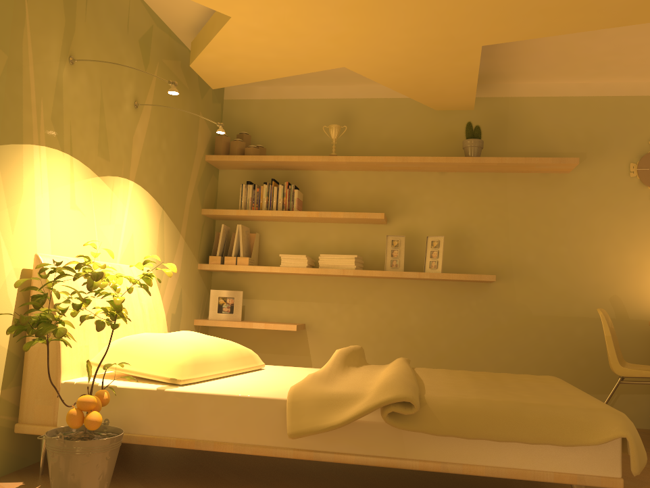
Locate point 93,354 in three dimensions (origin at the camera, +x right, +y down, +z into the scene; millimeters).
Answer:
(-1019, 486, 2646)

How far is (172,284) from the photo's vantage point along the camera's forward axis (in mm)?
3914

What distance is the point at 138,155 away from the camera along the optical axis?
3409 millimetres

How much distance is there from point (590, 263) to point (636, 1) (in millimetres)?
1988

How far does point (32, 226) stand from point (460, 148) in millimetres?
2978

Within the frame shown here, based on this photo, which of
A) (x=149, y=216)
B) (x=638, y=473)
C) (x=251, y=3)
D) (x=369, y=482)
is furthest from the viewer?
(x=149, y=216)

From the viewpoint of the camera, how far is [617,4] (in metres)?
2.71

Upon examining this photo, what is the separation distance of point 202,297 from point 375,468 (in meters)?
2.12

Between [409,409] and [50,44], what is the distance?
6.97 feet

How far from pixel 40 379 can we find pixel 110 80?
1.54m

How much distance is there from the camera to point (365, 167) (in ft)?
14.4

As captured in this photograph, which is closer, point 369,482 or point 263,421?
point 263,421

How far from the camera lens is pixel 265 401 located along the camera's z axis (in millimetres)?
2243

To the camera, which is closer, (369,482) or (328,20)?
(369,482)

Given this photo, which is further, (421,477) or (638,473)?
(421,477)

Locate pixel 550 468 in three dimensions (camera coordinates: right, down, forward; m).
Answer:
(0.77, 0.77, 2.05)

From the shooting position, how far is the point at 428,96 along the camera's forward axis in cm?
404

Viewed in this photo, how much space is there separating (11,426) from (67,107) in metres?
1.39

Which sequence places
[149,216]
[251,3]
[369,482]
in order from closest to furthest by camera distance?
[369,482]
[251,3]
[149,216]

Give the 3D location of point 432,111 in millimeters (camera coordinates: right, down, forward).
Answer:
(804, -985, 4459)

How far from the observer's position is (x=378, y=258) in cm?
442

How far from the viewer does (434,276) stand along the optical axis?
13.3 feet

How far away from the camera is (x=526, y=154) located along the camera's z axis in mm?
4313
